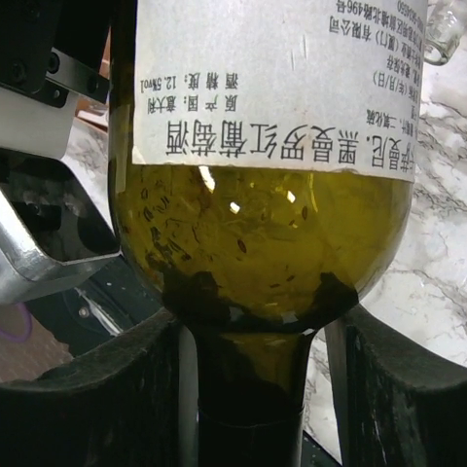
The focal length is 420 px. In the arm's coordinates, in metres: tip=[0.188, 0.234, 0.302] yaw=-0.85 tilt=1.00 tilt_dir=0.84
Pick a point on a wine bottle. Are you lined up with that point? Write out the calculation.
Wine bottle: at (265, 96)
Spot straight below the gripper: (332, 285)
Error right in the image ≈ 0.018 m (measured in the arm's xy plane; from this camera angle, the point appears left of the landing spot)
Error up in the image ≈ 0.035 m
Image right, in the arm's axes = (cos(yaw), sin(yaw)) = (cos(-0.85), sin(-0.85)) = (0.660, -0.751)
Image up, in the arm's axes = (-sin(yaw), cos(yaw)) = (0.751, 0.660)
Move = error right × image right + error up × image up = 0.018 × (0.660, -0.751) + 0.035 × (0.751, 0.660) = (0.038, 0.010) m
New position = tip + move = (0.188, 0.234) + (0.038, 0.010) = (0.226, 0.244) m
Length of the move = √(0.038² + 0.010²) = 0.039 m
Lined up (within 0.02 m)? 0.039 ≥ 0.02, so no
